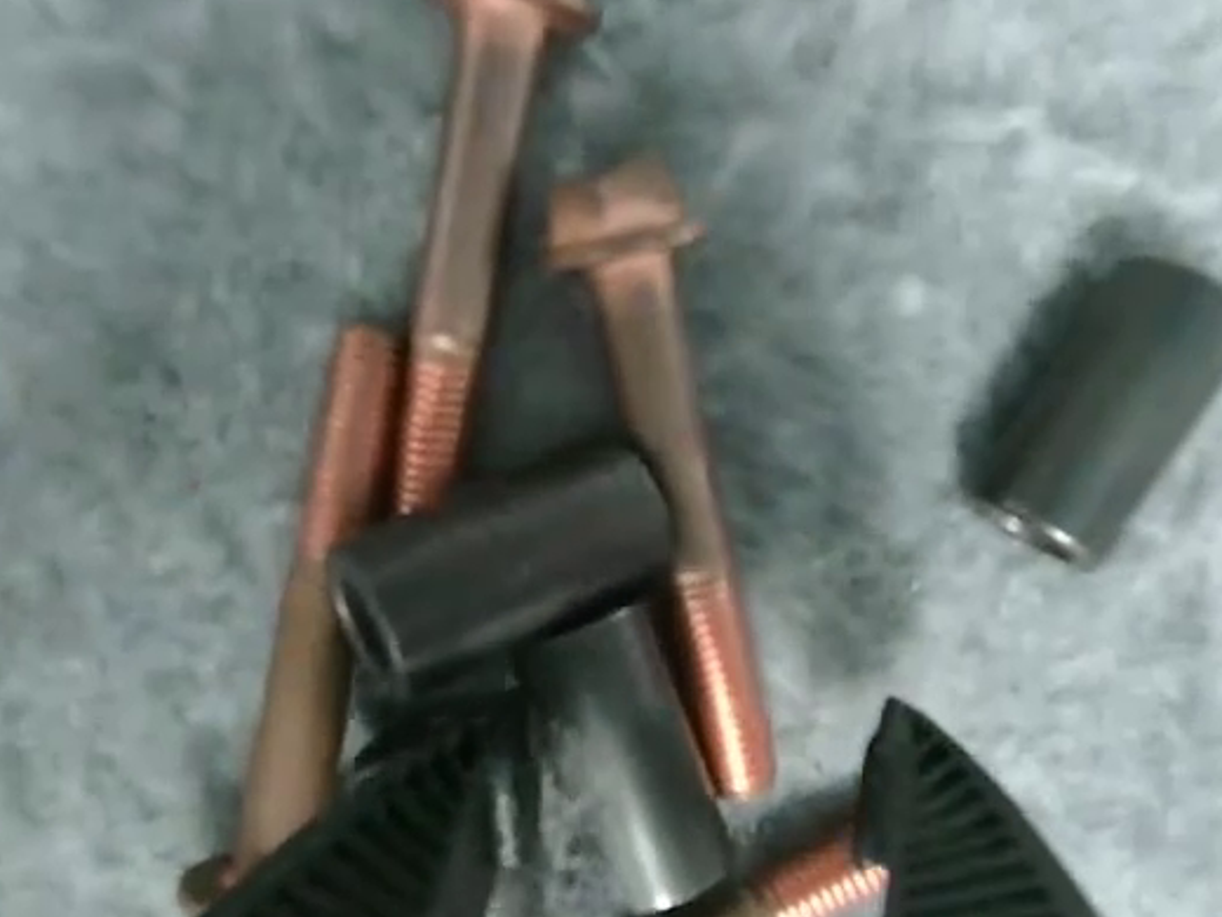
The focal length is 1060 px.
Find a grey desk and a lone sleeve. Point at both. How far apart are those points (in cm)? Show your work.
Grey desk: at (43, 250), depth ≈ 11.5 cm
Lone sleeve: at (1110, 405), depth ≈ 11.6 cm
Offset in the image plane ≈ 11.7 cm
Depth offset = 11.6 - 11.5 = 0.1 cm
Straight-line distance = sqrt(offset in the image plane^2 + depth offset^2) = sqrt(11.7^2 + 0.1^2) = 11.7 cm
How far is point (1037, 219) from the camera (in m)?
0.122
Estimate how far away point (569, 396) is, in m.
0.120
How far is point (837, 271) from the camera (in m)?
0.121
